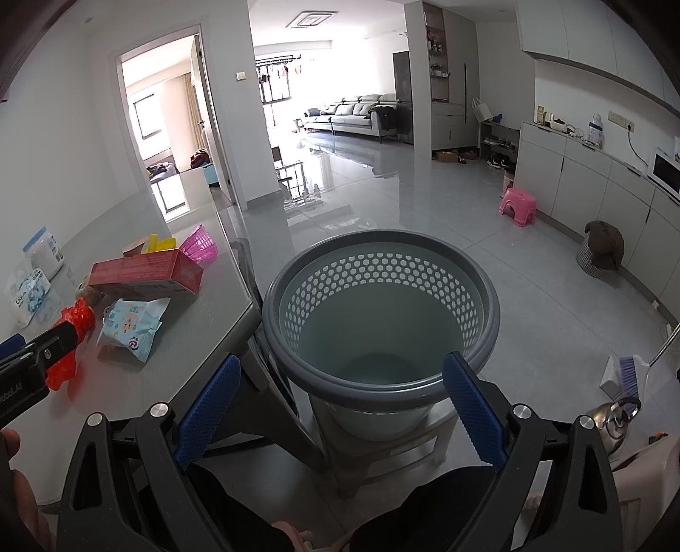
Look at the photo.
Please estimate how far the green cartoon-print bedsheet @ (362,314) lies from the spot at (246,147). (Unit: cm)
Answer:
I can't answer that: there isn't a green cartoon-print bedsheet in the photo.
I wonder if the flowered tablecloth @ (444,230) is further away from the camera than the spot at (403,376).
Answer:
I don't see any flowered tablecloth in this image.
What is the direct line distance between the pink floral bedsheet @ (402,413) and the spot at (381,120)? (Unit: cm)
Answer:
I don't see the pink floral bedsheet anywhere in the frame.
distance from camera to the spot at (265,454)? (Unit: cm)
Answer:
The spot at (265,454) sits 76 centimeters from the camera.
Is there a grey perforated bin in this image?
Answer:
yep
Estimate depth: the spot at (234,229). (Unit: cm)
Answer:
The depth of the spot at (234,229) is 208 centimeters.
